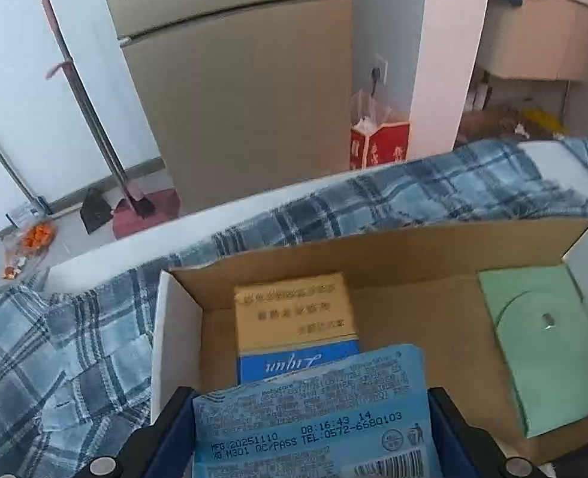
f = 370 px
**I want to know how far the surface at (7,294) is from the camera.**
7.6 inches

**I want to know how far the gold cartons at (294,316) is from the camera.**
6.4 inches

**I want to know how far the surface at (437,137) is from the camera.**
49.9 inches

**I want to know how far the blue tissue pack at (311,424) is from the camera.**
3.6 inches

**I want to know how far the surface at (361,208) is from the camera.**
9.3 inches

